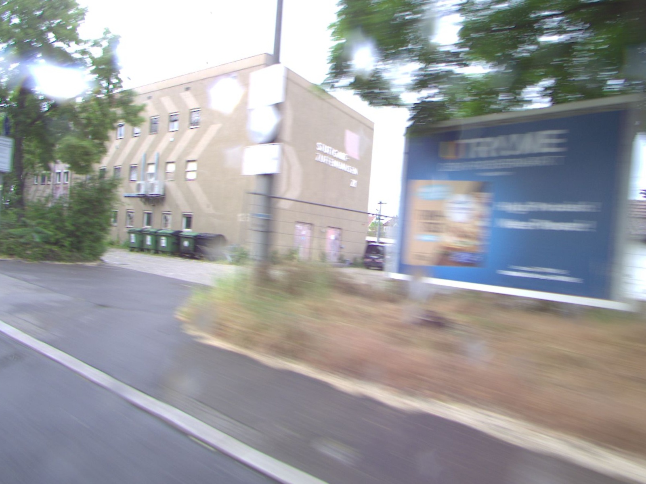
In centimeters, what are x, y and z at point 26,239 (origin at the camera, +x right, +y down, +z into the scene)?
(-901, -7, 1262)

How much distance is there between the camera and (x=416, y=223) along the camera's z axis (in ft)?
24.1

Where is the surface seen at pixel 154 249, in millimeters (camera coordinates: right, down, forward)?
(-9672, 441, 23487)

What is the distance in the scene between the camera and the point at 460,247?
6.75 m

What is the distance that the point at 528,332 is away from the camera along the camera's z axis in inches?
196

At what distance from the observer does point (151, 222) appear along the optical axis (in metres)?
26.3

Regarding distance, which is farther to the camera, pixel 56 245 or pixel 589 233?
pixel 56 245

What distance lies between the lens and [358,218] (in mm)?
29596

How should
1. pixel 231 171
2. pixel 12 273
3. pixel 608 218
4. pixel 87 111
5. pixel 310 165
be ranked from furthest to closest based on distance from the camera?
pixel 310 165 > pixel 231 171 > pixel 87 111 > pixel 12 273 > pixel 608 218

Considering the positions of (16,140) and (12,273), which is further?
(16,140)

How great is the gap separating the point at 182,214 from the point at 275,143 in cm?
1971

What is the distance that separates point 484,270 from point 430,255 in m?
1.01

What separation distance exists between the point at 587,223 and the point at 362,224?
80.8 ft

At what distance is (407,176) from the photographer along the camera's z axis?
753 cm

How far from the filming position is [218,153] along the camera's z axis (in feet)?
75.4

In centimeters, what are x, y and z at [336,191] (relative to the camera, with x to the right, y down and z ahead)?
(97, -327, 2714)

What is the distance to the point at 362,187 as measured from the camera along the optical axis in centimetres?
2975

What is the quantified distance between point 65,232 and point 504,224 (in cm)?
1360

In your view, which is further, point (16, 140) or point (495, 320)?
point (16, 140)

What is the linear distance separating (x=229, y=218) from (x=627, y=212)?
19.4 m

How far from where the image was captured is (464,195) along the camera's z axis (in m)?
6.76

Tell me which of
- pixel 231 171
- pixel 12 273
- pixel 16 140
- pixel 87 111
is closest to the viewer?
pixel 12 273

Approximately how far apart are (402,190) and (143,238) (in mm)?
21046
